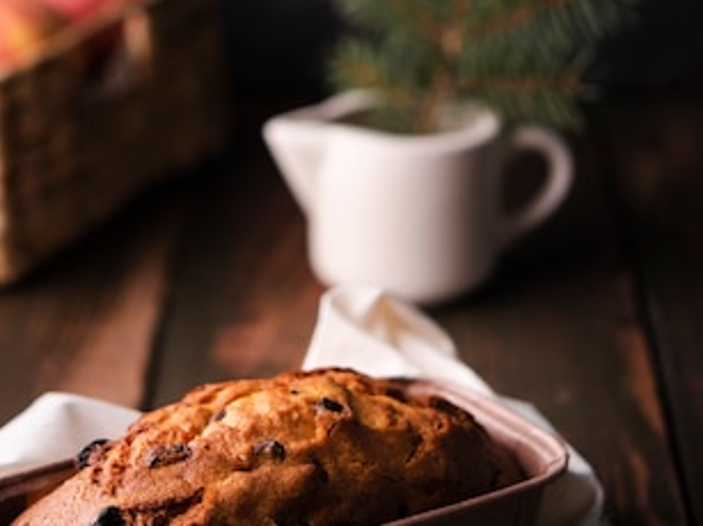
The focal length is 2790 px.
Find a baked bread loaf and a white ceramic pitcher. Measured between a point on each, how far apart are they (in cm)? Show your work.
Baked bread loaf: at (250, 483), depth ≈ 96.6 cm
White ceramic pitcher: at (411, 195), depth ≈ 128.6 cm
Offset across the image ≈ 11.6 cm
Depth offset = 128.6 − 96.6 = 32.0 cm
Distance = √(offset across the image² + depth offset²) = √(11.6² + 32.0²) = 34.0 cm
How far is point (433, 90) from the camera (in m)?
1.32
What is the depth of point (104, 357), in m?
1.26
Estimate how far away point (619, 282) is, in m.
1.34
